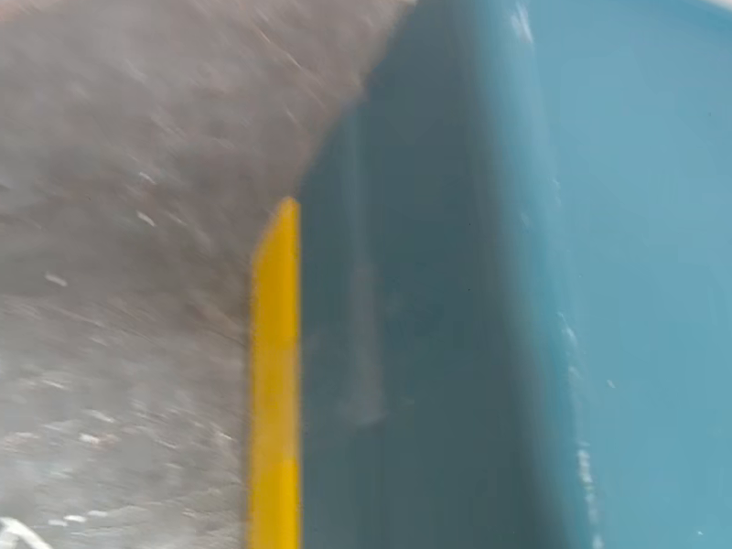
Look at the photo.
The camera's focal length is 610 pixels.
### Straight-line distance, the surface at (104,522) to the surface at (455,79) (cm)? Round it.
about 24cm

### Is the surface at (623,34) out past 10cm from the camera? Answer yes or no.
yes

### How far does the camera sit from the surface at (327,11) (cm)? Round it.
about 46cm

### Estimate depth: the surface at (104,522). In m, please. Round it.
about 0.27m

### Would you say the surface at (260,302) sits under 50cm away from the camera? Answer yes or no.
yes

